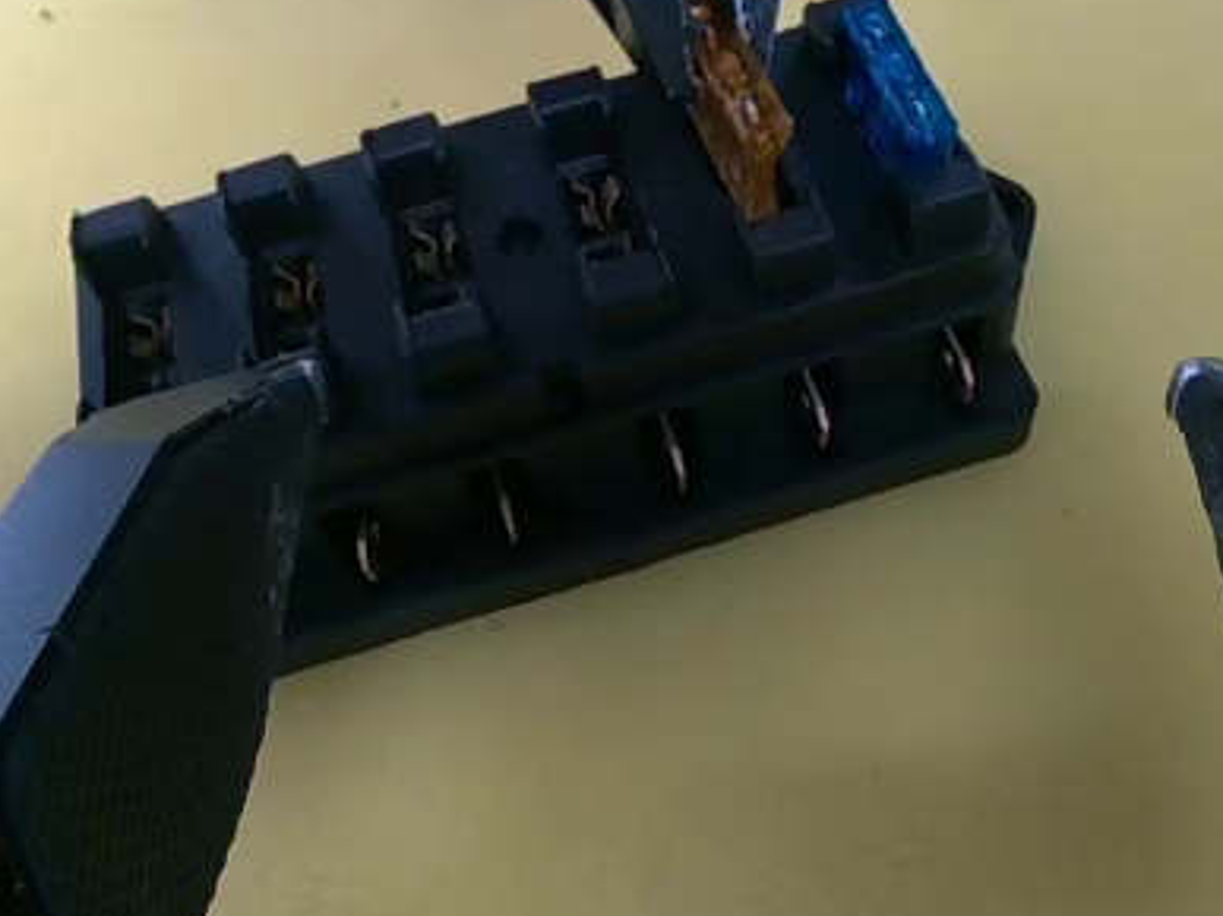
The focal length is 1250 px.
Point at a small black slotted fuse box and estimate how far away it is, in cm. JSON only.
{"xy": [592, 371], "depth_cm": 11.3}
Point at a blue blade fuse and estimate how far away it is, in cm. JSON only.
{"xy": [902, 115], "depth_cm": 11.5}
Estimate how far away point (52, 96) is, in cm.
18.3
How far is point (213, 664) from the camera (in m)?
0.079
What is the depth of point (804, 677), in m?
0.122
